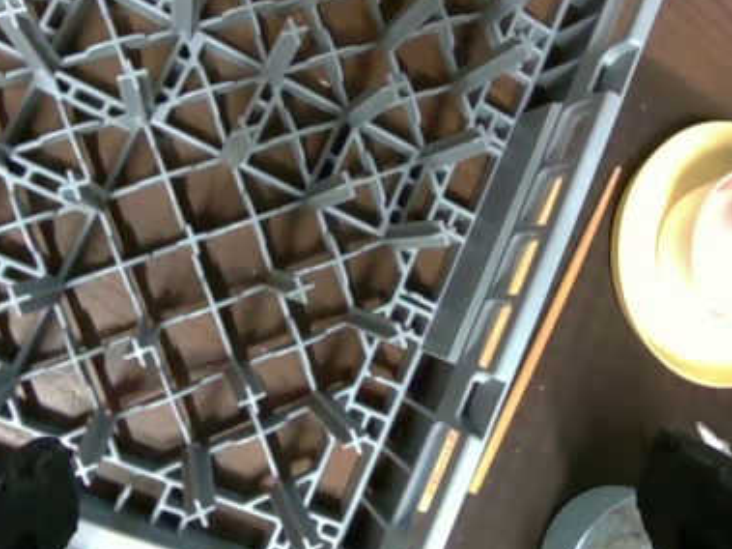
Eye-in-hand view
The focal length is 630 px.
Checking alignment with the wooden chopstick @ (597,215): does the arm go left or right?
right
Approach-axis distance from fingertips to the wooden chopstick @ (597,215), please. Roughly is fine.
13in
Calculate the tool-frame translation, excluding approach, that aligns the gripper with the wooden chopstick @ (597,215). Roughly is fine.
7in to the right, then 4in down
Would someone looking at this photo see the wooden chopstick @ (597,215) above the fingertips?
yes
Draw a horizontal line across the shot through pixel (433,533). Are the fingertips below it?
no
